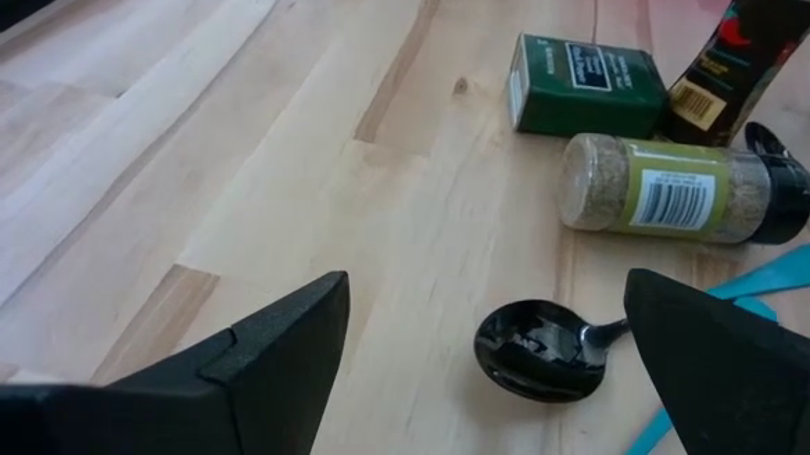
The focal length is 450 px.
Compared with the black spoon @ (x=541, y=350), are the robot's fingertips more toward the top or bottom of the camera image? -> The robot's fingertips are closer to the top edge than the black spoon @ (x=541, y=350).
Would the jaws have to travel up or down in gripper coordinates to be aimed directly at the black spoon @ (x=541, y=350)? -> For pointing at the black spoon @ (x=541, y=350), the required vertical shift in the tool frame is down.
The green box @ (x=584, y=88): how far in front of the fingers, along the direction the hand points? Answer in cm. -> Looking down the gripper's axis, the fingertips are behind the green box @ (x=584, y=88) by 15.5 cm.
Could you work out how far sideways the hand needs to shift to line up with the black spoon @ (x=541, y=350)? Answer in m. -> The left-right offset of the black spoon @ (x=541, y=350) with respect to the end effector is 0.023 m right.
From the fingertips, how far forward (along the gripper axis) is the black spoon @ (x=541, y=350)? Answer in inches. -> In the pointing direction, the distance still to close between the jaws and the black spoon @ (x=541, y=350) is 1.4 in.
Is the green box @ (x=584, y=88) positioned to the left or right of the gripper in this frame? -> Relative to the end effector, the green box @ (x=584, y=88) falls on the right.
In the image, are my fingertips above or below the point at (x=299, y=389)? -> In the image, the fingertips are above the point at (x=299, y=389).
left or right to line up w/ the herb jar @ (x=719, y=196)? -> In this image, the herb jar @ (x=719, y=196) sits on the gripper's right.
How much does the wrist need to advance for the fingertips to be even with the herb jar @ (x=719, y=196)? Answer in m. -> The axial distance from the jaws to the herb jar @ (x=719, y=196) is 0.089 m.
